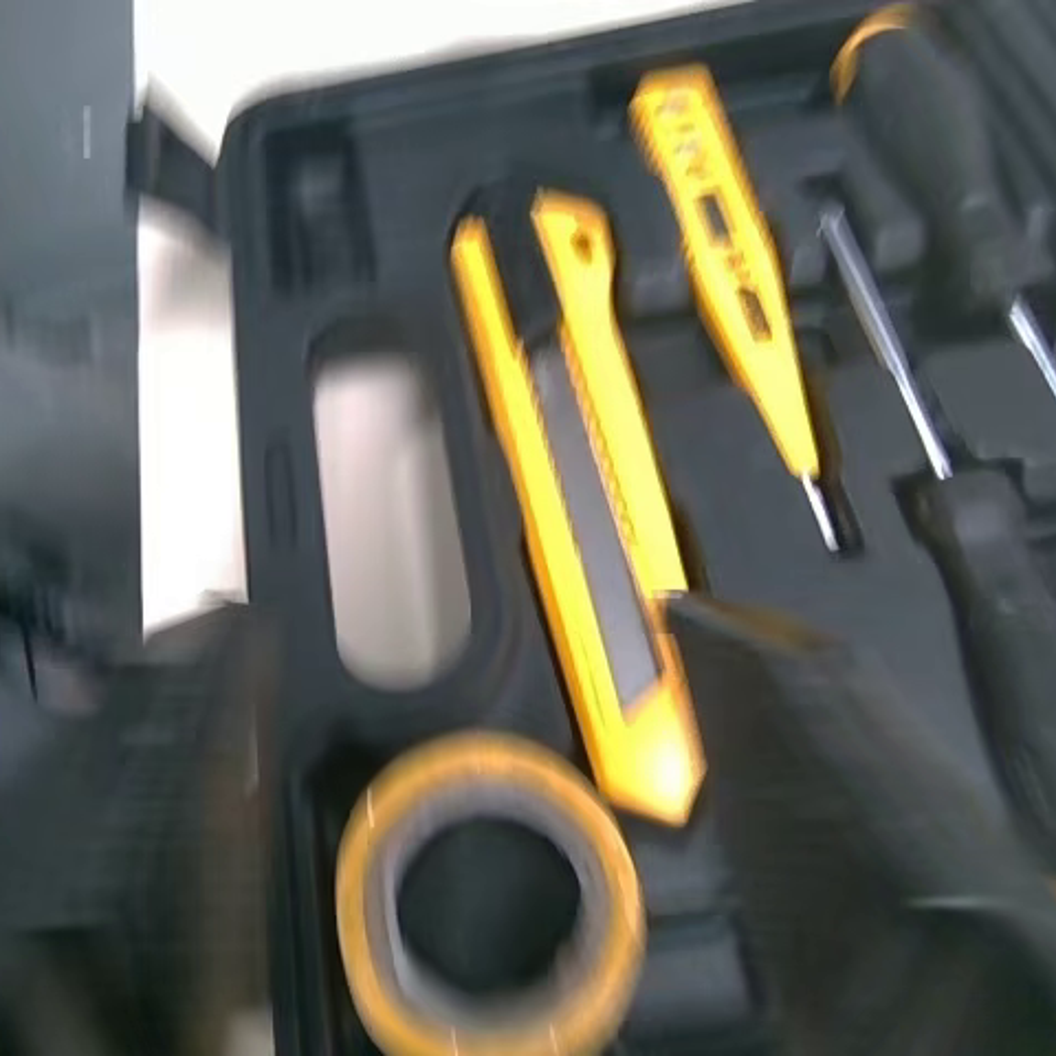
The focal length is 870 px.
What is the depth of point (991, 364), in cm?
17.5
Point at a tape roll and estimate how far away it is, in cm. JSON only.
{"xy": [487, 894], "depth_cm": 14.6}
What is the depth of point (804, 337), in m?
0.19
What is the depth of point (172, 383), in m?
0.21
